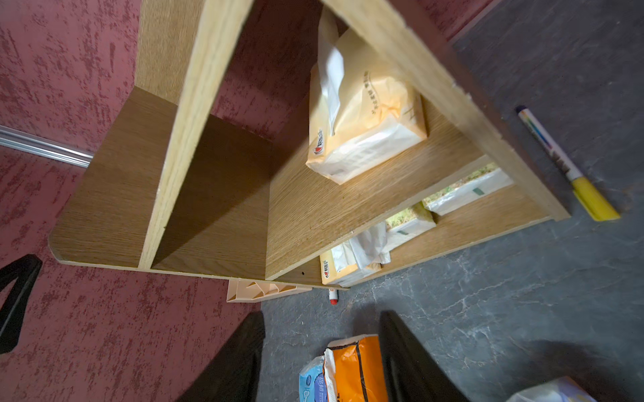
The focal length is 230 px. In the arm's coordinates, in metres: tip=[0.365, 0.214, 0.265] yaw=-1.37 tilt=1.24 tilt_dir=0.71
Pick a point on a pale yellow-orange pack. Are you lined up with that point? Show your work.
Pale yellow-orange pack: pixel (370, 124)
Where the gripper would land if it went straight down: (531, 331)
Error right in the picture ≈ 0.010 m (measured parallel to the ground, though from here the point appears left of the landing spot)
Error up in the picture ≈ 0.121 m
Picture right, in the arm's axes = (cos(yaw), sin(yaw)) = (cos(-1.37), sin(-1.37)) = (0.199, -0.980)
Picture up, in the arm's axes = (-sin(yaw), cos(yaw)) = (0.980, 0.199)
Move = error right * picture right + error up * picture up = 0.010 * (0.199, -0.980) + 0.121 * (0.980, 0.199) = (0.121, 0.014) m
New position = tip + move = (0.365, 0.214) + (0.121, 0.014) = (0.486, 0.228) m
Distance to move = sqrt(0.121^2 + 0.014^2) = 0.122 m
Lined up (within 0.02 m)? 0.122 >= 0.02, so no
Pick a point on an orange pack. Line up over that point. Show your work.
Orange pack: pixel (354, 373)
Where the gripper would land if it went straight down: (531, 331)
Error right in the picture ≈ -0.172 m
Error up in the picture ≈ -0.044 m
Picture right, in the arm's axes = (cos(yaw), sin(yaw)) = (cos(-1.37), sin(-1.37)) = (0.199, -0.980)
Picture up, in the arm's axes = (-sin(yaw), cos(yaw)) = (0.980, 0.199)
Move = error right * picture right + error up * picture up = -0.172 * (0.199, -0.980) + (-0.044) * (0.980, 0.199) = (-0.077, 0.160) m
New position = tip + move = (0.365, 0.214) + (-0.077, 0.160) = (0.288, 0.374) m
Distance to move = sqrt((-0.077)^2 + 0.160^2) = 0.178 m
Lined up before the move (within 0.02 m)? 0.178 >= 0.02, so no
